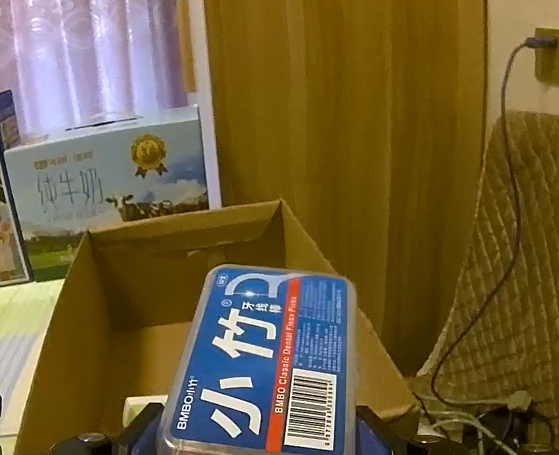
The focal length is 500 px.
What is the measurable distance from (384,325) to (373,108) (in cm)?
44.7

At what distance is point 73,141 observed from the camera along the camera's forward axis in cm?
62.2

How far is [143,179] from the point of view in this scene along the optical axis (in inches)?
25.91

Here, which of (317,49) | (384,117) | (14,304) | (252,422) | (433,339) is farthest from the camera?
(433,339)

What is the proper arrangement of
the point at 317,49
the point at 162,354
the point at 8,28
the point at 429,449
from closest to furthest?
the point at 429,449, the point at 162,354, the point at 317,49, the point at 8,28

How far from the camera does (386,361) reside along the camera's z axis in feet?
0.906

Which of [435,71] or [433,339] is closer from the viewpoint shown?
[435,71]

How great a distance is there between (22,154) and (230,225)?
0.321 m

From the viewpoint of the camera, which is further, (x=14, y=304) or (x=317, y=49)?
(x=317, y=49)

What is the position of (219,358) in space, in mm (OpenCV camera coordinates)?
(-16, 35, 132)

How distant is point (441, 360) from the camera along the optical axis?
35.66 inches

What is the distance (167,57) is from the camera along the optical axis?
1.481 meters

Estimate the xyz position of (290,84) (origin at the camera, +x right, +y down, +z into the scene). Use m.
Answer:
(0.019, -0.232, 0.797)

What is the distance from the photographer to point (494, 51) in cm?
83.1

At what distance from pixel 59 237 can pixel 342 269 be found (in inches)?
20.31

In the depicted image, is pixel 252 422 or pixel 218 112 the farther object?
pixel 218 112

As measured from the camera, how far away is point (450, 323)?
909 millimetres

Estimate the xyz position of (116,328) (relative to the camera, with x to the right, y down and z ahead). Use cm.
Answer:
(-18.5, 11.2, 54.5)

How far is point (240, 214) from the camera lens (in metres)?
0.528

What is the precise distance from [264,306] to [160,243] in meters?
0.388

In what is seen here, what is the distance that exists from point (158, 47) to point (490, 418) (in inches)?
52.58

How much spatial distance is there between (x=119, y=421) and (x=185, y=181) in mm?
350

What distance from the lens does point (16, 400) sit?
0.440 meters
